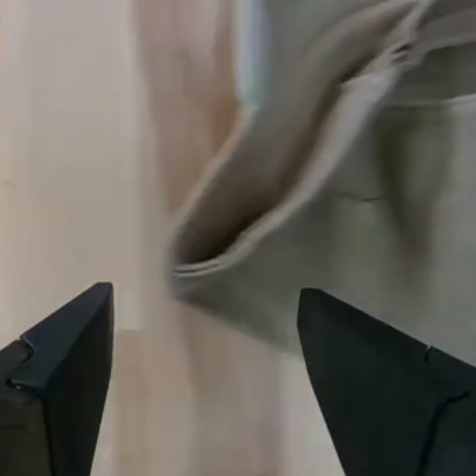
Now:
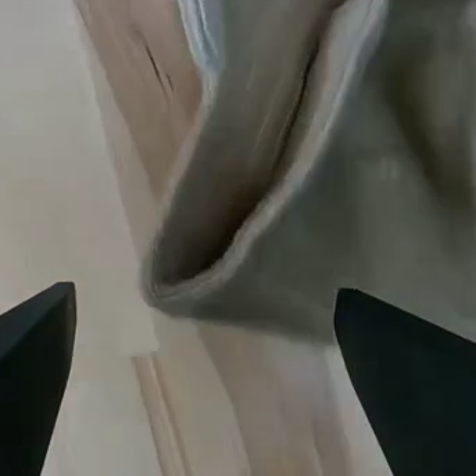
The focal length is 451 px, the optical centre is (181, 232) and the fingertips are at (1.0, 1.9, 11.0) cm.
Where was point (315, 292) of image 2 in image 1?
[285, 300]
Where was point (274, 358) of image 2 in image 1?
[238, 351]
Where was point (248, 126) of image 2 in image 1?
[265, 153]
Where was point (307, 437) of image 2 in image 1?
[252, 435]
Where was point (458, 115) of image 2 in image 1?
[428, 181]
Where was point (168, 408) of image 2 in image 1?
[139, 386]
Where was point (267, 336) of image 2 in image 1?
[235, 330]
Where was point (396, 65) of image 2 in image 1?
[389, 132]
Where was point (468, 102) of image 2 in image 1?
[438, 172]
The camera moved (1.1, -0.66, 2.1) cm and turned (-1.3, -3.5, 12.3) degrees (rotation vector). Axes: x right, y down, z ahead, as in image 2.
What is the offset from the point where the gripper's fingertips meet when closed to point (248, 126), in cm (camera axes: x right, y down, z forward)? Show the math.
Same point in image 1: (265, 153)
Lens distortion: small
With the camera's turn undone = (265, 153) rotated by (1.3, 3.5, -12.3) degrees = (274, 122)
Shift in x = 274 - 248 = 26 px
Pixels from centre = 274 - 181 = 93 px
Depth = (focal length * move right - pixels from centre * move ahead) / shift = (451 * 1.1 - 93 * 2.1) / 26 = (496.1 - 195.3) / 26 = 300.8 / 26 = 11.6 cm
Right of the camera = (x - centre x) * depth / focal length = (248 - 181) * 11.6 / 451 = 1.7 cm
Down from the camera = (y - centre y) * depth / focal length = (126 - 232) * 11.6 / 451 = -2.7 cm
Offset = (right, down, depth) - fingertips = (1.7, -2.7, 11.6) - (1.0, 1.9, 11.0) = (0.7, -4.6, 0.6) cm
Is that point where the fingertips would close? no
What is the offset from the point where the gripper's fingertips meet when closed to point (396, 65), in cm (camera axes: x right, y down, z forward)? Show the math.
Same point in image 1: (389, 132)
Lens distortion: small
With the camera's turn undone = (389, 132) rotated by (1.3, 3.5, -12.3) degrees = (396, 72)
Shift in y = 72 - 65 = 7 px, too small to triangulate
Estimated depth ~ 13.8 cm
Right of the camera ~ 6.7 cm
Down from the camera ~ -5.2 cm
Offset = (right, down, depth) - fingertips = (6.7, -5.2, 13.8) - (1.0, 1.9, 11.0) = (5.7, -7.1, 2.8) cm
Is that point where the fingertips would close? no
